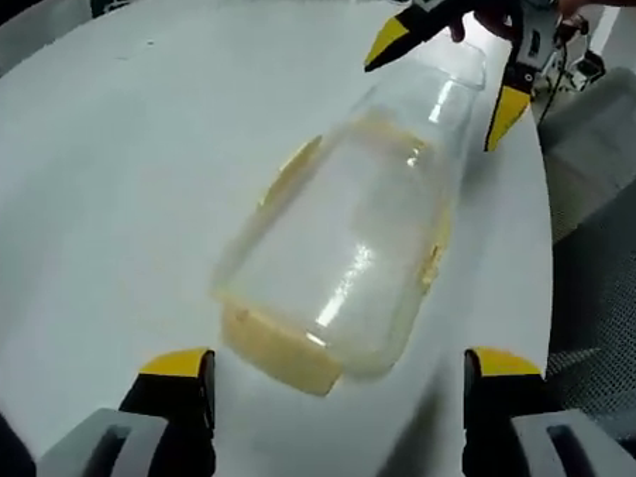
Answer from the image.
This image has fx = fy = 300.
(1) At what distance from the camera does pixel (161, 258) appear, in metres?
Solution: Pixel (161, 258) sits about 0.166 metres away.
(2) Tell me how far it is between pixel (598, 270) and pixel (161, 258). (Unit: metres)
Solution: It's about 0.348 metres.
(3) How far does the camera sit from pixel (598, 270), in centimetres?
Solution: Somewhere near 18.1 centimetres.
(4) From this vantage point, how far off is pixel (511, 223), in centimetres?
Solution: I'd say 19.7 centimetres.
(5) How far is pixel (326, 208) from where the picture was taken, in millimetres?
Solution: Close to 194 millimetres.
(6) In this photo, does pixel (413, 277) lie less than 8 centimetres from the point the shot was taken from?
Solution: no
